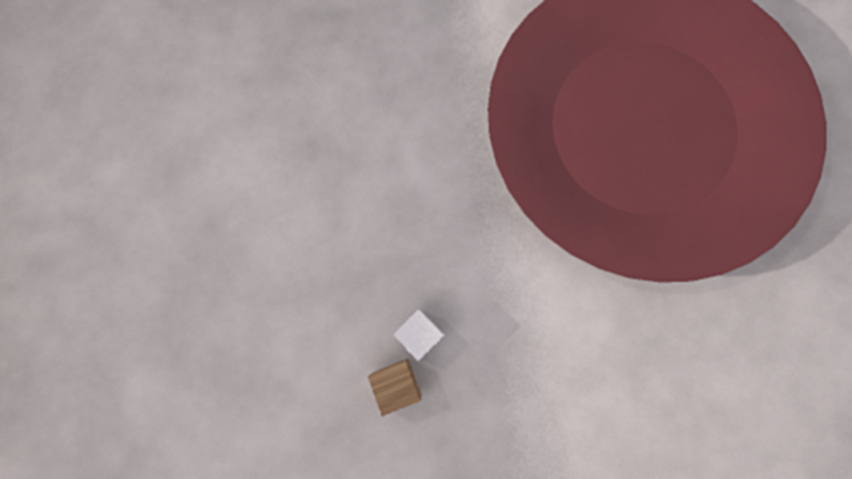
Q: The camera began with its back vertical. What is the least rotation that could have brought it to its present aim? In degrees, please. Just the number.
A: 80
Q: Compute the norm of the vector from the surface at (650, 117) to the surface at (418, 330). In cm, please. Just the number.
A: 23
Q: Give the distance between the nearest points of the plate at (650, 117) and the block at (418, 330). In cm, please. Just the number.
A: 9
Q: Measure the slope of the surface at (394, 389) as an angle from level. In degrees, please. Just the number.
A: 0
